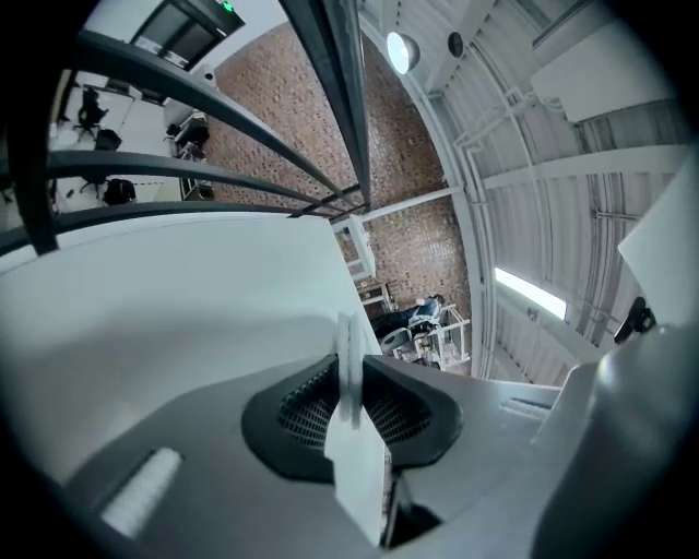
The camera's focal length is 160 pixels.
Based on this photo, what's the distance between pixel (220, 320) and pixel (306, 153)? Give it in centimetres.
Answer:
333
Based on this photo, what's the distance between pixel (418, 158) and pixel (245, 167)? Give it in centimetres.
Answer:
322
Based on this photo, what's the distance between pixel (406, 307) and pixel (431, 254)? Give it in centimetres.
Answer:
116
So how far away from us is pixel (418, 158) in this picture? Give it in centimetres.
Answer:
237
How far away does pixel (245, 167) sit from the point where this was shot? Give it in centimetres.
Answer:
253
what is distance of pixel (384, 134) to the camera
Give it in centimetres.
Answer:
227
